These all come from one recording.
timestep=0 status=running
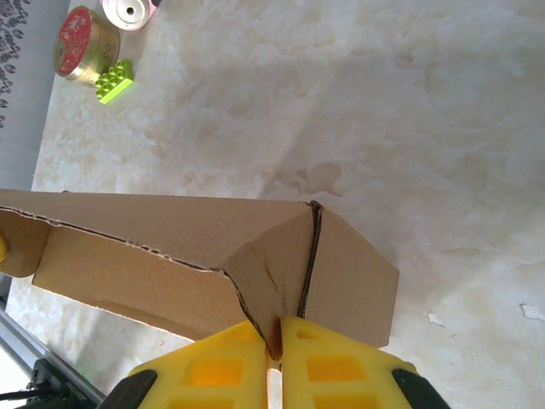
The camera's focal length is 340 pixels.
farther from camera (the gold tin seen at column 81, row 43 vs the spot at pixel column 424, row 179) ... gold tin seen at column 81, row 43
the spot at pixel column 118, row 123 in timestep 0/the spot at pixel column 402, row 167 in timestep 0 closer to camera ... spot at pixel column 402, row 167 in timestep 0
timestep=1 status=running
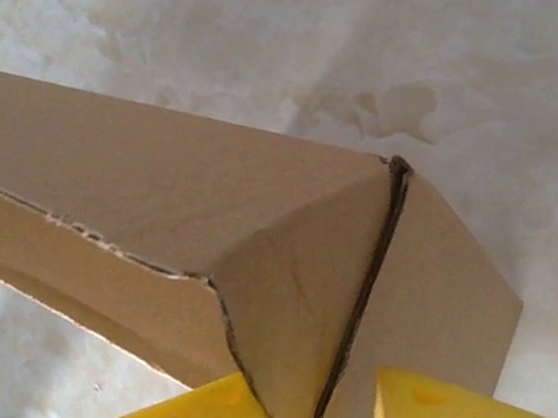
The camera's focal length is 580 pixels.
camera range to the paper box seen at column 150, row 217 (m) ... 0.08
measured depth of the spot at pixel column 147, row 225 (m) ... 0.08
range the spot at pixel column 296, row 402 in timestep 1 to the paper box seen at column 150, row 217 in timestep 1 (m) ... 0.04
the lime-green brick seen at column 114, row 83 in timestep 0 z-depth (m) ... 0.43
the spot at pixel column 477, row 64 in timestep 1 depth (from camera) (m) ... 0.24
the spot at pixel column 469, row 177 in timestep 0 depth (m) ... 0.21
